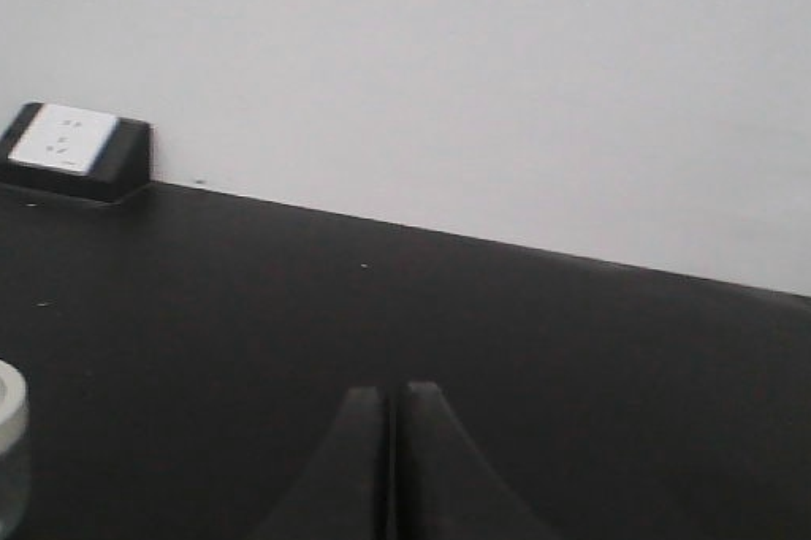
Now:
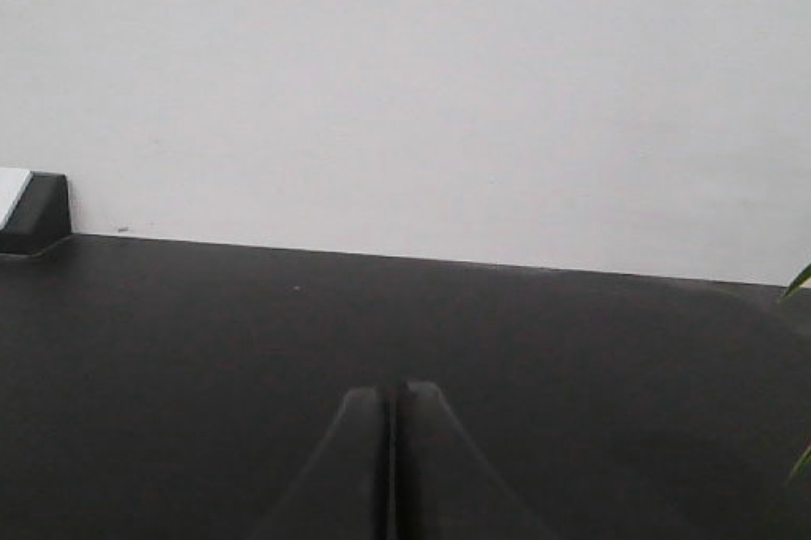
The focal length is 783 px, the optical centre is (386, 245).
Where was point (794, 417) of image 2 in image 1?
out of view
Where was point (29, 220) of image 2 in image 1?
[112, 168]
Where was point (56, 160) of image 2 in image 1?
[139, 106]
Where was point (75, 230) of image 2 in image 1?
[154, 178]
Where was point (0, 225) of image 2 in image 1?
[84, 171]
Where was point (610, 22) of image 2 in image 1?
[722, 15]
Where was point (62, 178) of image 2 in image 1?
[146, 126]
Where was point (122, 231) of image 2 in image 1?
[200, 183]
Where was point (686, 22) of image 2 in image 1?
[806, 22]
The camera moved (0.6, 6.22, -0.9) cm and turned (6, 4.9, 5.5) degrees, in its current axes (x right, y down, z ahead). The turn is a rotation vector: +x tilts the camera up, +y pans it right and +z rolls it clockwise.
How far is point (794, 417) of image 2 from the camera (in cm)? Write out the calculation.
Match in image 1: out of view, so can't triangulate
Depth by eye ≈ 58.6 cm
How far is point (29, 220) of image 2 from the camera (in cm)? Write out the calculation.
Match in image 1: (112, 168)
Lens distortion: small
Corrected for the turn = (112, 168) rotated by (-6, -4.9, -5.5) degrees = (33, 280)
Parallax in y = 280 - 220 = 60 px
Pixels from centre = 280 - 245 = 35 px
Depth = (focal length · move down - pixels from centre · move ahead) / parallax = (783 · 6.22 - 35 · (-0.9)) / 60 = (4870.26 - (-31.5)) / 60 = 4901.76 / 60 = 81.7 cm
